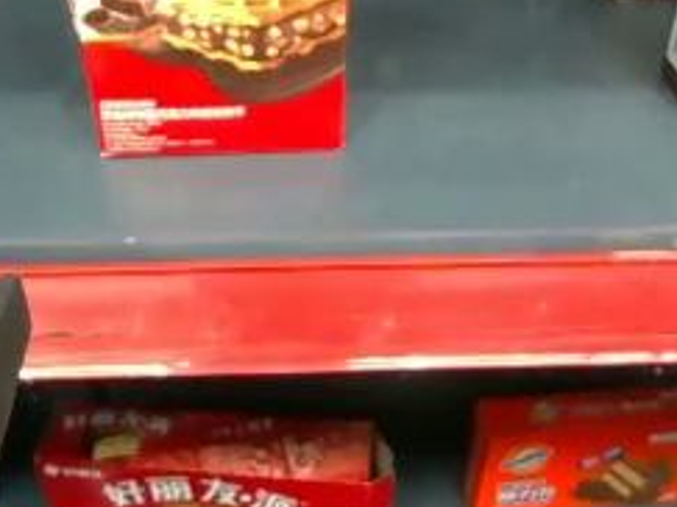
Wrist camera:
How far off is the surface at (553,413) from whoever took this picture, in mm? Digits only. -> 670
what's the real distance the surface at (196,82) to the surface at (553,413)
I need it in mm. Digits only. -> 429
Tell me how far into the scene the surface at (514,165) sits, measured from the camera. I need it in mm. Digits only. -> 363
